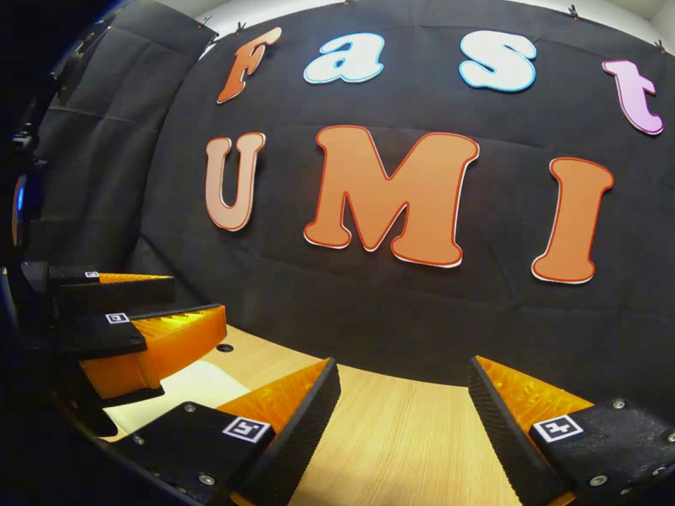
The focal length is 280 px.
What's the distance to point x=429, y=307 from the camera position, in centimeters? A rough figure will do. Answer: about 56 cm
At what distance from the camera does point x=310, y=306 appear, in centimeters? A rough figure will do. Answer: about 69 cm
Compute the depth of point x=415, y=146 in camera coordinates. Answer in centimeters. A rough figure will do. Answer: about 51 cm
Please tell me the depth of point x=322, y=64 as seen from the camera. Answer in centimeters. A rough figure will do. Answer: about 58 cm
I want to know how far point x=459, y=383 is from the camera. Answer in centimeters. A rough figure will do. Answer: about 57 cm
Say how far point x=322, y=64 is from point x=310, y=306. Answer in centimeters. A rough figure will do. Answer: about 72 cm
